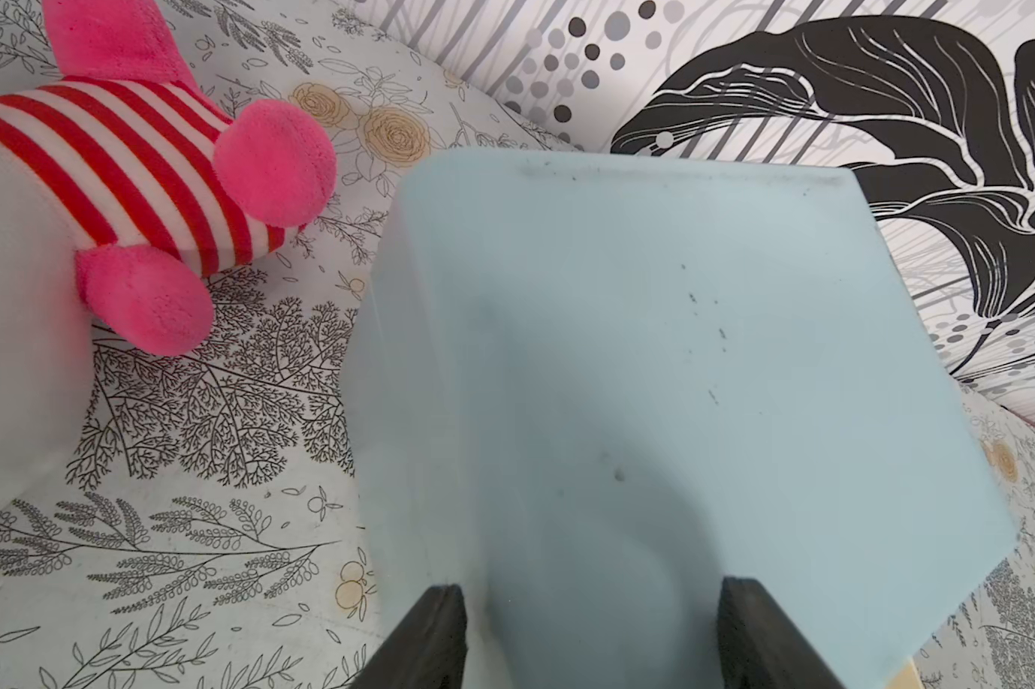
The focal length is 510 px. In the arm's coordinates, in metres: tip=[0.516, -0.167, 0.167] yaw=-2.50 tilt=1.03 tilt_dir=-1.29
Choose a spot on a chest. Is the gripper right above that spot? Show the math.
Chest: at (635, 368)
Spot straight below the gripper: (584, 602)
Gap right in the image ~ 0.006 m
Gap up in the image ~ 0.042 m
Image right, in the arm's axes = (cos(yaw), sin(yaw)) = (cos(-2.50), sin(-2.50)) = (-0.801, -0.598)
Image up, in the arm's axes = (-sin(yaw), cos(yaw)) = (0.598, -0.801)
Move = gap right * image right + gap up * image up = 0.006 * (-0.801, -0.598) + 0.042 * (0.598, -0.801) = (0.020, -0.037) m
Goal = tip + move = (0.516, -0.167) + (0.020, -0.037) = (0.536, -0.204) m
Length of the move = sqrt(0.020**2 + (-0.037)**2) = 0.042 m
Lined up (within 0.02 m)? 0.042 >= 0.02, so no
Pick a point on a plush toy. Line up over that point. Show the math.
Plush toy: at (152, 173)
Spot straight below the gripper: (584, 602)
Gap right in the image ~ -0.113 m
Gap up in the image ~ 0.118 m
Image right, in the arm's axes = (cos(yaw), sin(yaw)) = (cos(-2.50), sin(-2.50)) = (-0.801, -0.598)
Image up, in the arm's axes = (-sin(yaw), cos(yaw)) = (0.598, -0.801)
Move = gap right * image right + gap up * image up = -0.113 * (-0.801, -0.598) + 0.118 * (0.598, -0.801) = (0.161, -0.027) m
Goal = tip + move = (0.516, -0.167) + (0.161, -0.027) = (0.677, -0.194) m
Length of the move = sqrt(0.161**2 + (-0.027)**2) = 0.163 m
Already lined up (within 0.02 m)? 0.163 >= 0.02, so no
